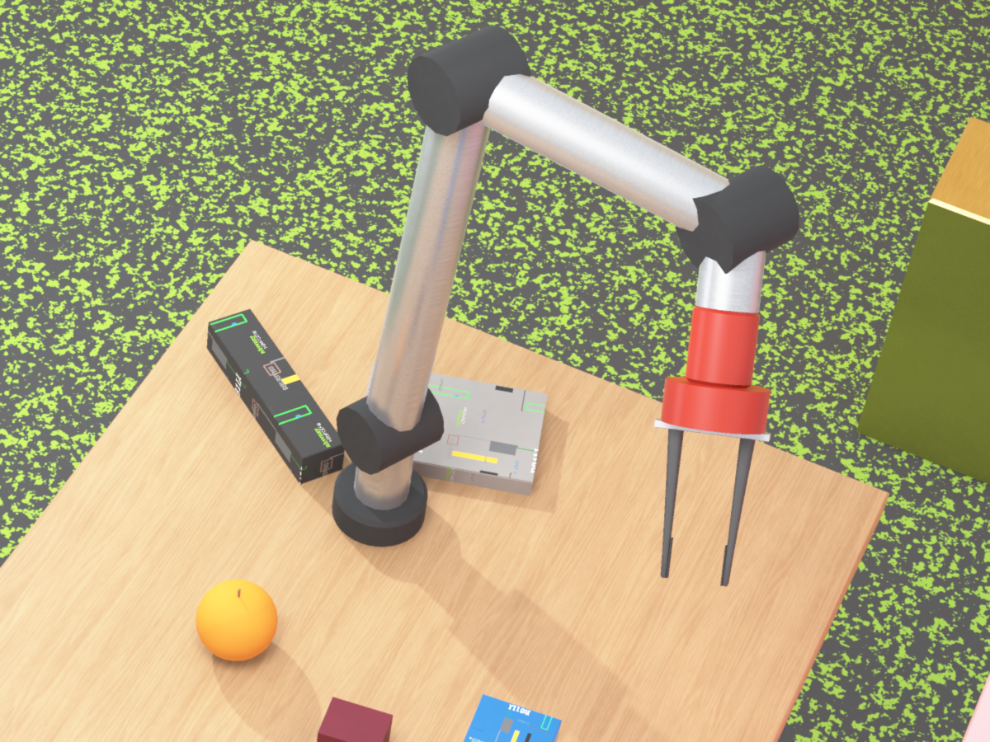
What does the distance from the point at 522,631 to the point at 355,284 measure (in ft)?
1.52

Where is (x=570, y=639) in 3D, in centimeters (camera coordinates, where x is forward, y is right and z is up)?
(253.8, 6.9, -24.5)

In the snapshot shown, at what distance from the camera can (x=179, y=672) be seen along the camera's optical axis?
2460 mm

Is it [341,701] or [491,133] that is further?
[491,133]

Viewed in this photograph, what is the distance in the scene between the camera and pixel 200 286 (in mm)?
3767

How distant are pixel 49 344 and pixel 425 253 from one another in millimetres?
1447

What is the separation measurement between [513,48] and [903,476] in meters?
1.63

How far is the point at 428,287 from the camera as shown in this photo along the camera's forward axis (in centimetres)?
234.6

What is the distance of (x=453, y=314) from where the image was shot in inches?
149.12

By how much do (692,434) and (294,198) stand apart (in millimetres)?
1304

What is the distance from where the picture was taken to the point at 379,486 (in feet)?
8.36

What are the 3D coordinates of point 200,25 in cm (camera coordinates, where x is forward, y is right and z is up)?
(414.5, -43.9, 51.5)

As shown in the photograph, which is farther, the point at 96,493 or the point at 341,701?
the point at 96,493

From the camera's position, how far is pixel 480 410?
8.844ft

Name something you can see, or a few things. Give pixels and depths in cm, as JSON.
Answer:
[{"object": "box", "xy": [275, 396], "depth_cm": 265.1}]

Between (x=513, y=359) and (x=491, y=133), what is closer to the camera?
(x=513, y=359)

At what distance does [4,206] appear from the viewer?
382.9 centimetres

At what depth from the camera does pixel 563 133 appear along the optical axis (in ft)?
7.14
